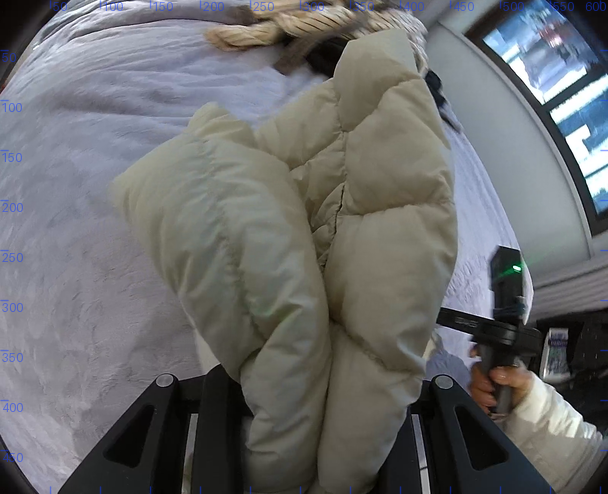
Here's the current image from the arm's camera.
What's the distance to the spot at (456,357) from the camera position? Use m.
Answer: 0.293 metres
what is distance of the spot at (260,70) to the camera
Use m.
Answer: 0.371 metres
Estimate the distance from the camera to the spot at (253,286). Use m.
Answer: 0.064 metres
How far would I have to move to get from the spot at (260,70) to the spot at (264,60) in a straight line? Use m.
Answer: 0.052 metres
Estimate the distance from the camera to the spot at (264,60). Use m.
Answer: 0.389 metres
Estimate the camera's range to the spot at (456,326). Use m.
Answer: 0.209 metres
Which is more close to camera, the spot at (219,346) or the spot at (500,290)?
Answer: The spot at (219,346)
